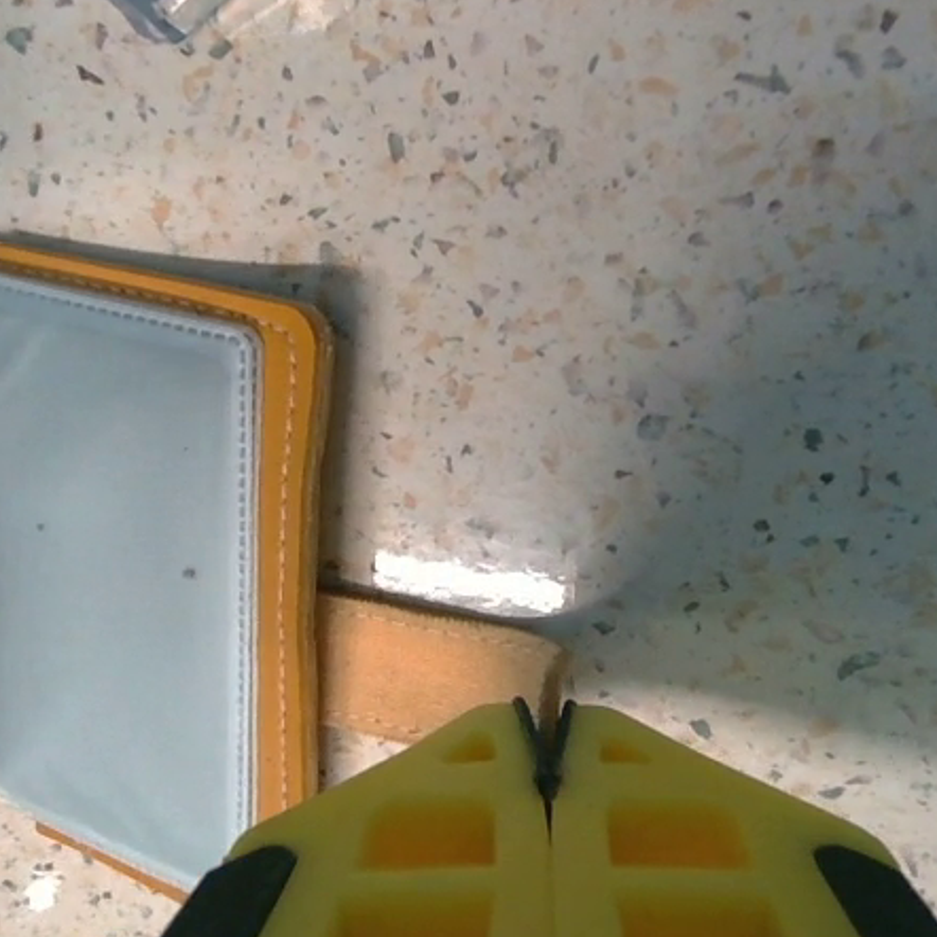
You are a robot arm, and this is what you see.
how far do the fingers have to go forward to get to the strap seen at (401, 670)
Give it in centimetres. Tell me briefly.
About 2.1 cm.
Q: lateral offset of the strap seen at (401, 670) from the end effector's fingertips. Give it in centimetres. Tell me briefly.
For the strap seen at (401, 670): 2.1 cm left.
